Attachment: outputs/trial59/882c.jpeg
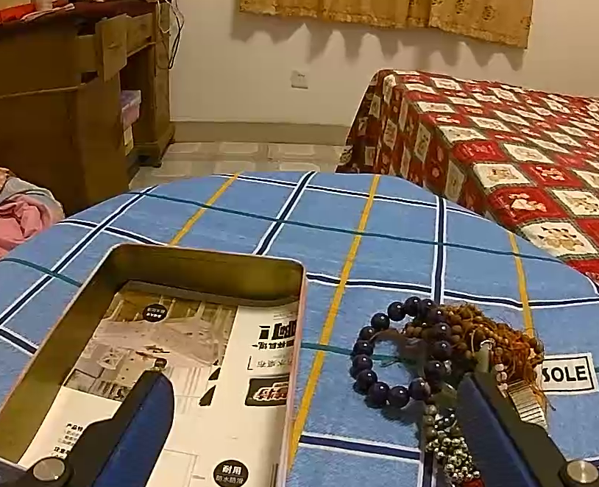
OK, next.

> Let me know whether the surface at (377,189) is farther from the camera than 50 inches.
No.
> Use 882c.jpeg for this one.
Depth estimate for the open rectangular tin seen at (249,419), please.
Around 9.9 inches.
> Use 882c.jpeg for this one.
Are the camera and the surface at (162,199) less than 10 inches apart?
No.
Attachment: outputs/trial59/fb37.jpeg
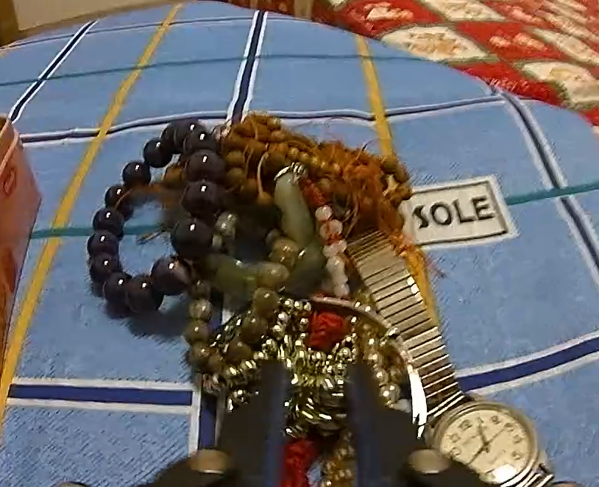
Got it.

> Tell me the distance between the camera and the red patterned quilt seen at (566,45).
Around 16.2 inches.
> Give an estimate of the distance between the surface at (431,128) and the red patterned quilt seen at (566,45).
Around 13.1 inches.
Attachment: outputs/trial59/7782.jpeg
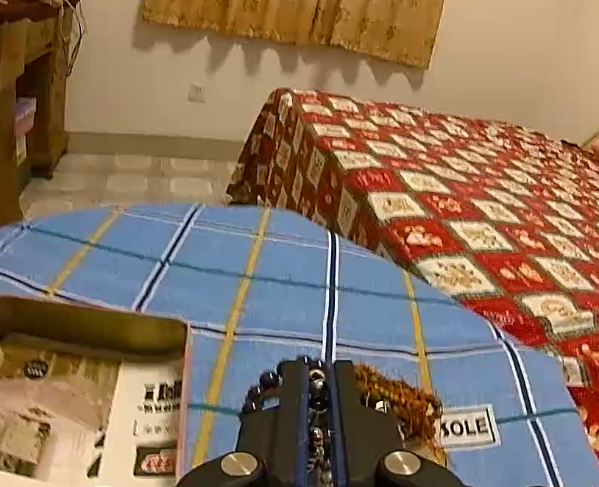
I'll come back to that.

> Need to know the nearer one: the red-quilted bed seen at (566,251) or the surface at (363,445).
The surface at (363,445).
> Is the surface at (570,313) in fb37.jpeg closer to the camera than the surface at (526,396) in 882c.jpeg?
Yes.
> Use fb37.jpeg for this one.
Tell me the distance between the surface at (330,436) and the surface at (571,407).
Around 3.3 inches.
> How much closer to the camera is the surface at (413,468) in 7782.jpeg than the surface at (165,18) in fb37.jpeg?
10.8 inches.
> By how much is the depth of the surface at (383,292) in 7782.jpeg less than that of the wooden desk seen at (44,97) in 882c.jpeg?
23.9 inches.
